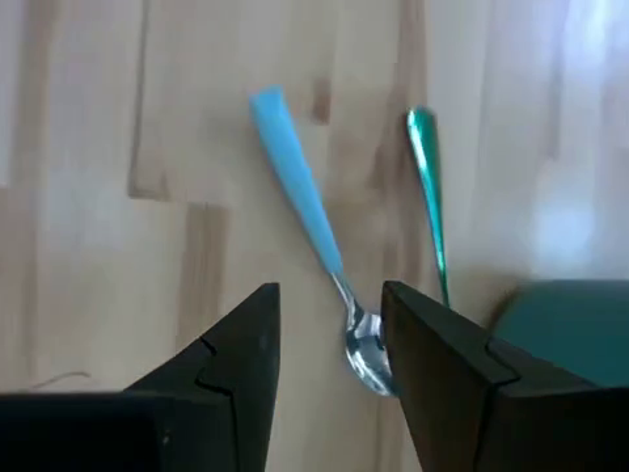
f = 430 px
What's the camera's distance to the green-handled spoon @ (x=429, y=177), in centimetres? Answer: 22.3 centimetres.
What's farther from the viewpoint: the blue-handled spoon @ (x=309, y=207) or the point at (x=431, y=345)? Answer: The blue-handled spoon @ (x=309, y=207).
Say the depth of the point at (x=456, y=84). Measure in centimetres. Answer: 23.2 centimetres.
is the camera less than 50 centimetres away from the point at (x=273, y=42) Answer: Yes.
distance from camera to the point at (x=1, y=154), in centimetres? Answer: 16.1 centimetres.
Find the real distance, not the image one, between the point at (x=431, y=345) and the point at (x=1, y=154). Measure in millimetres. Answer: 172 millimetres.
